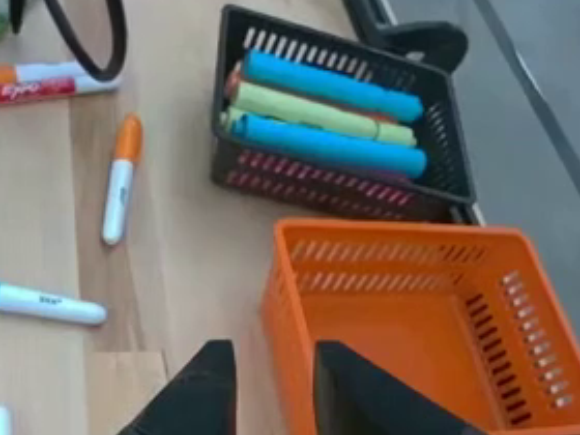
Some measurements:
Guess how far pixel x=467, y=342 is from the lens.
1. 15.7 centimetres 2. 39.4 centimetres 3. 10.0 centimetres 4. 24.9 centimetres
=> 2
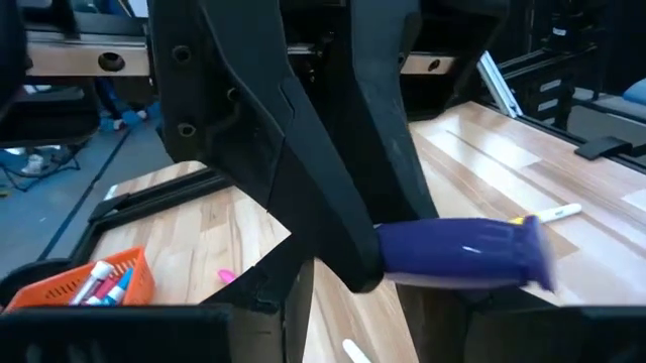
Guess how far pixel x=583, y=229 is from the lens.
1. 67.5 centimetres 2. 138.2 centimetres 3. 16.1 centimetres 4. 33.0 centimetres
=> 4
